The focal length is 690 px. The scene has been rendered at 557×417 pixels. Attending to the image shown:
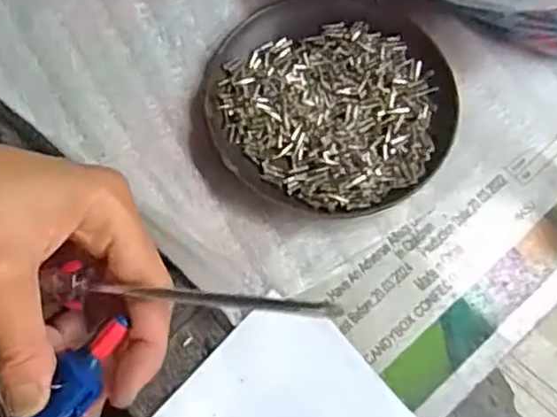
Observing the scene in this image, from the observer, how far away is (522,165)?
351 millimetres

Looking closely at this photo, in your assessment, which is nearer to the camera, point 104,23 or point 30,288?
point 30,288

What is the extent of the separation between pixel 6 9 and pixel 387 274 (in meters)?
0.227

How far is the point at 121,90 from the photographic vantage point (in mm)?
340

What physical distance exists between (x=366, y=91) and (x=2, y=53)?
181mm

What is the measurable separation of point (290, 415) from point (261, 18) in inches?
7.66

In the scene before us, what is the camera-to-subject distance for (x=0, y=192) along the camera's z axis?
23.1cm

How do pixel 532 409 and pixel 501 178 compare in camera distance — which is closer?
pixel 532 409

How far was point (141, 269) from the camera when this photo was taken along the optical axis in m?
0.252

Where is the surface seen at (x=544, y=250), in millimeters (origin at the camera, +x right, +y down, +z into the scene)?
(123, 19, 338)

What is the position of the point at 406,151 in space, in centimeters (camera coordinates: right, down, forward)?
(6.0, -2.7, 33.5)

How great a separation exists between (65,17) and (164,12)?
0.050 meters

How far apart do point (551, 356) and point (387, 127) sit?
0.126 meters

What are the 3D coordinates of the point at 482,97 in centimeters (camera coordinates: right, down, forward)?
(10.0, -5.5, 35.7)

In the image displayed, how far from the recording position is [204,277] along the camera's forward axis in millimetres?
313

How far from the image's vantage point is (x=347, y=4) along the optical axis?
36.2 centimetres

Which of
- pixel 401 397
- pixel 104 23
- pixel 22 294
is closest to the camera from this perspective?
pixel 22 294

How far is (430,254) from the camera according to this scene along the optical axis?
1.093 ft

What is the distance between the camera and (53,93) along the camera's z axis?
33.3 cm

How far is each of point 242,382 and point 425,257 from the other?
0.103m

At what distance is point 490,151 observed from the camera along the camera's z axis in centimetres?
35.0

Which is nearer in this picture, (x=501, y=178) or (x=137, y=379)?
(x=137, y=379)

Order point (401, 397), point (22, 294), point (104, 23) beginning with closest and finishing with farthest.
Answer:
point (22, 294) < point (401, 397) < point (104, 23)
